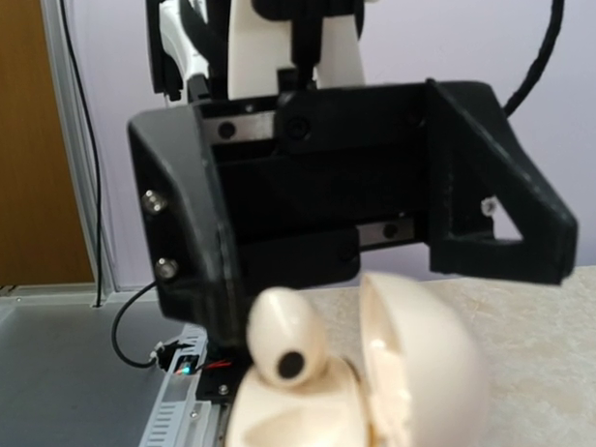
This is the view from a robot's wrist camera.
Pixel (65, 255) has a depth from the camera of 85.0 cm.
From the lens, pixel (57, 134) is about 76.1 cm away.
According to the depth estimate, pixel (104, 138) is 75.8 cm from the camera.
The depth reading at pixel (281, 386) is 8.2 cm.
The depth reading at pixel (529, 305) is 68.8 cm.
